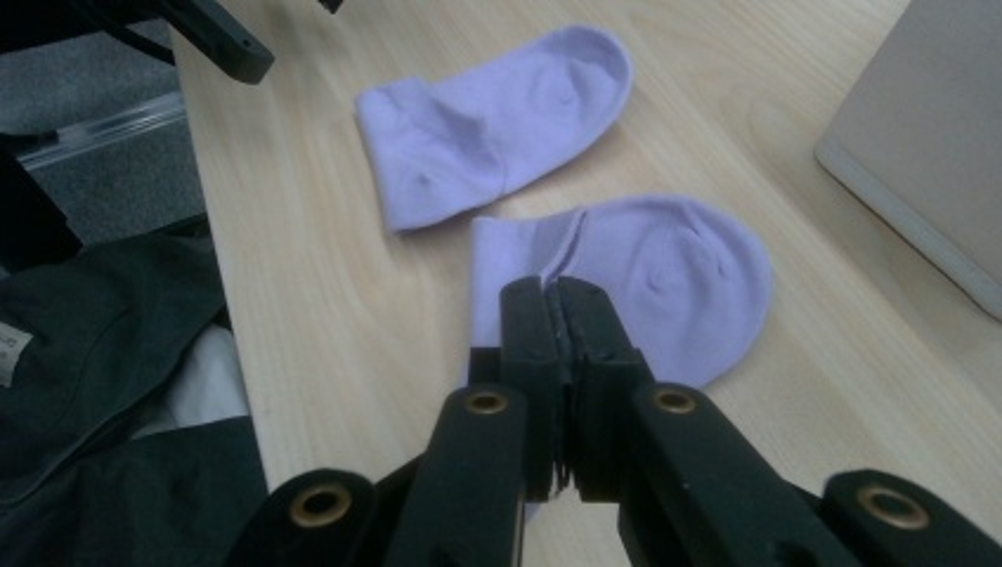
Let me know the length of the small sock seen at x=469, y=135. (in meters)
0.120 m
